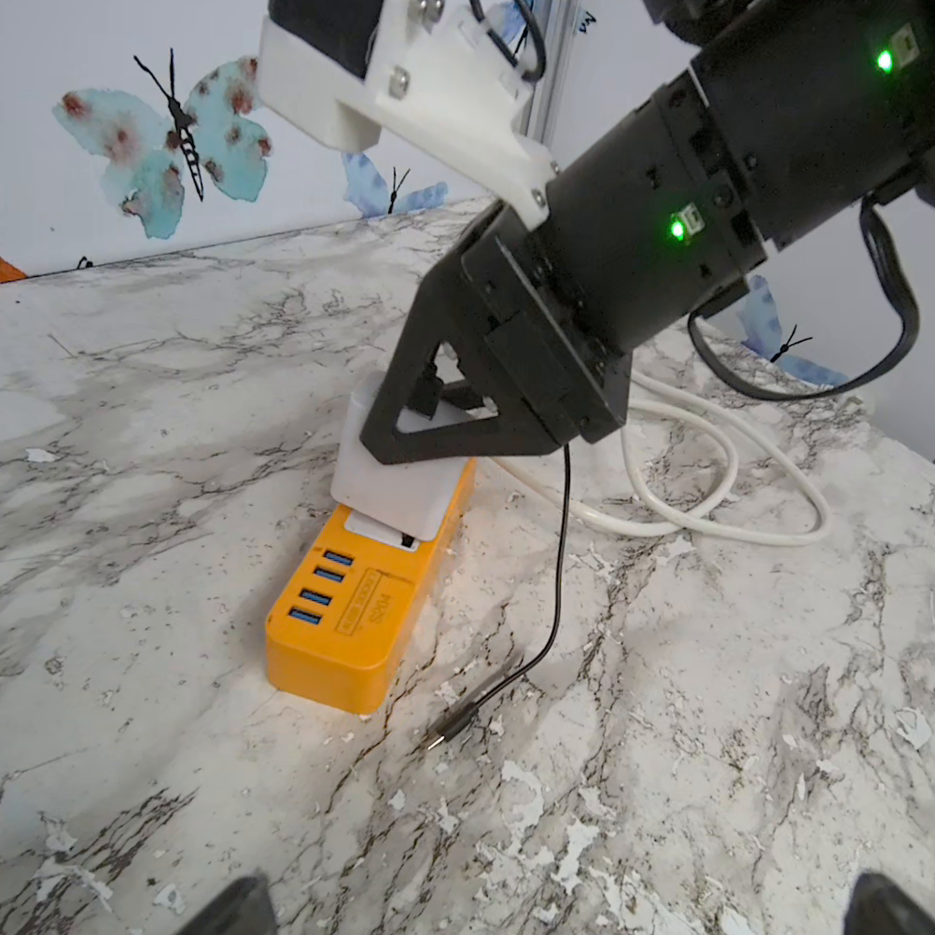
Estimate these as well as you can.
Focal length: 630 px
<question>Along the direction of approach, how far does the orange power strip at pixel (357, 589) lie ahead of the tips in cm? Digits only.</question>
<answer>16</answer>
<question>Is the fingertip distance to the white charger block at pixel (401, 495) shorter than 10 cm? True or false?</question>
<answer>False.</answer>
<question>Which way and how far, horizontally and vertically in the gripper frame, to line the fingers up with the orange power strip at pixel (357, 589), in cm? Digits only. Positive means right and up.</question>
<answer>(-8, -4)</answer>
